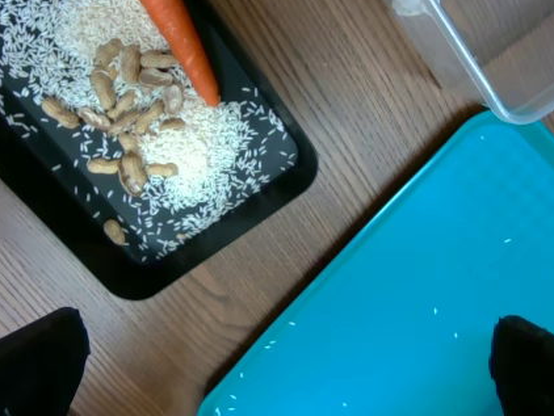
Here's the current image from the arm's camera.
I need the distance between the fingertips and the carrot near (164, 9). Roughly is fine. 25cm
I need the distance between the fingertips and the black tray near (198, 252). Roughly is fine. 27cm
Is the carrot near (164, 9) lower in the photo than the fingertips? no
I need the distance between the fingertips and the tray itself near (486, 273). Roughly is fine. 35cm
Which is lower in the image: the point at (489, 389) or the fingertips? the point at (489, 389)
